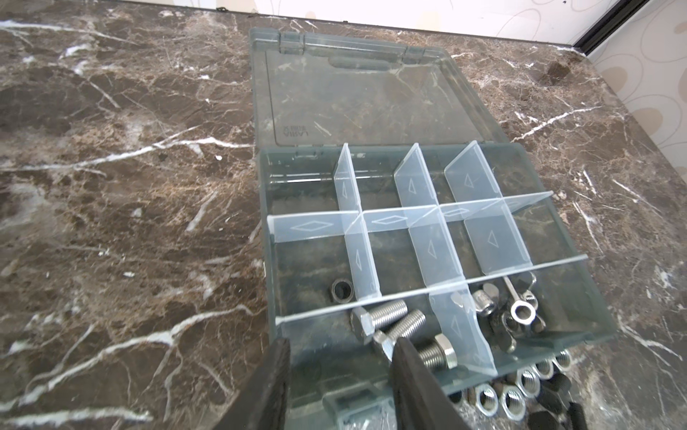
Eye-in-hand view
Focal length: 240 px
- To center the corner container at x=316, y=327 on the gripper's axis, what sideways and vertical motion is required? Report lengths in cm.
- Left 2.0 cm, down 8.5 cm
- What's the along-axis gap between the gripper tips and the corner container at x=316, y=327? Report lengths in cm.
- Approximately 8.3 cm
